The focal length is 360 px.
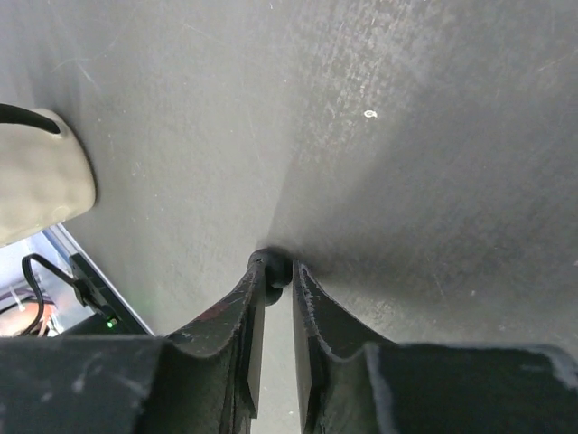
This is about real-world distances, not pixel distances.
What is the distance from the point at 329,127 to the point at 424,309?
0.068 metres

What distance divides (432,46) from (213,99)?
0.289ft

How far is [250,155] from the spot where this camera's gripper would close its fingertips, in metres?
0.048

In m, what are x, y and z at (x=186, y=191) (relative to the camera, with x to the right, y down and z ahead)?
(-0.054, -0.015, 0.187)

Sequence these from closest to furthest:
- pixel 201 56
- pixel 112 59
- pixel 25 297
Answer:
1. pixel 201 56
2. pixel 112 59
3. pixel 25 297

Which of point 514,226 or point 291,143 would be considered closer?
point 514,226

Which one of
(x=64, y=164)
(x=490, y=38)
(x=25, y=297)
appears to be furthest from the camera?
(x=25, y=297)

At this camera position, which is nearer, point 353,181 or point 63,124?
point 353,181

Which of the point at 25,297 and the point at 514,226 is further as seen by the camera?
the point at 25,297

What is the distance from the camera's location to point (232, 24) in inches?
4.79

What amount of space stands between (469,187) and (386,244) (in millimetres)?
34

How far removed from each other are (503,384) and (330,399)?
30 millimetres

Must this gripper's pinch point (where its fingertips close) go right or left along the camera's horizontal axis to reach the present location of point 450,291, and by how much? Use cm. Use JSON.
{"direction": "right", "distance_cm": 5.4}

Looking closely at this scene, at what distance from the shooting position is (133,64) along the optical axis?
0.171 m

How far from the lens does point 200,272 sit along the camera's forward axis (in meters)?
0.215

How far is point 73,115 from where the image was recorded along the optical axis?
0.244 meters

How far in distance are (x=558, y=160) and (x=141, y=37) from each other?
165 millimetres

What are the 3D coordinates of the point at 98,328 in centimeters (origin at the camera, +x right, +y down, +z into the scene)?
(-18.6, 10.6, 34.3)

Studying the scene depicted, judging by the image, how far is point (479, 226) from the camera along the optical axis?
0.095 meters

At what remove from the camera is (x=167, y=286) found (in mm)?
260

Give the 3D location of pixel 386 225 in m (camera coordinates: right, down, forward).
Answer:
(0.031, 0.002, 0.115)

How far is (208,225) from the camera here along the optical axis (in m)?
0.187

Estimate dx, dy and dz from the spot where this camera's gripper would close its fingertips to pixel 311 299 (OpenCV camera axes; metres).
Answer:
(0.010, 0.002, -0.049)

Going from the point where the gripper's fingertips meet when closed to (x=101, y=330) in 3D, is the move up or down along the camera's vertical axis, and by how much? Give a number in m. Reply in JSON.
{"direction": "down", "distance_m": 0.088}

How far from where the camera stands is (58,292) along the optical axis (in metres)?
0.562

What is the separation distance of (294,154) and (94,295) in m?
0.345

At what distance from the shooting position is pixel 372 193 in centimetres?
11.3
